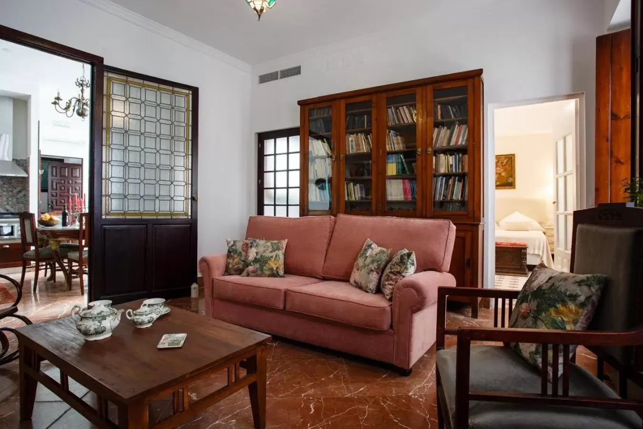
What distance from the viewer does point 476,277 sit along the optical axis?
123 inches

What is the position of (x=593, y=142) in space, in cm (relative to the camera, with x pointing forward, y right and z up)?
(306, 237, 62)

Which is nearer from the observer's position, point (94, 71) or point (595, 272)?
point (595, 272)

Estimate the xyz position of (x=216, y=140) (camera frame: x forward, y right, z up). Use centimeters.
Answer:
(468, -140, 98)

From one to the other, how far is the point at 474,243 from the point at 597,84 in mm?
1594

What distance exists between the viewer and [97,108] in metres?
3.43

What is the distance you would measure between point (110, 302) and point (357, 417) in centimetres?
136

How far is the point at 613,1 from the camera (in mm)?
2775

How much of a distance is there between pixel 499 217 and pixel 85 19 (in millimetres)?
7663

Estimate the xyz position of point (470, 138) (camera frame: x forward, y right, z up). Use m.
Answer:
(3.19, 1.35, 0.69)

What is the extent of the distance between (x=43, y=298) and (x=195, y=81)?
3064mm

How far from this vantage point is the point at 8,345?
7.84ft

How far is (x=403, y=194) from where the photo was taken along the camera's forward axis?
11.7 feet

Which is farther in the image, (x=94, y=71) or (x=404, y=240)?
(x=94, y=71)

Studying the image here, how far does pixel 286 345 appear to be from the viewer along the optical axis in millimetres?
2664

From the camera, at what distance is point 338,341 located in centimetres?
235

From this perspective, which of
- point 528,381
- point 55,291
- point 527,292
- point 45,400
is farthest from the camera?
point 55,291

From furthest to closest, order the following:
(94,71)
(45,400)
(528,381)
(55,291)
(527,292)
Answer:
(55,291) → (94,71) → (45,400) → (527,292) → (528,381)

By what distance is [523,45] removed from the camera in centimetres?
331

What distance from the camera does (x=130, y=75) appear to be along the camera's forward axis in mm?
3719

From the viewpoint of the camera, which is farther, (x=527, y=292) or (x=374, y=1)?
(x=374, y=1)

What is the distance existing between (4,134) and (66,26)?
15.1ft

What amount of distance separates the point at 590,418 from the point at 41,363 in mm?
2975
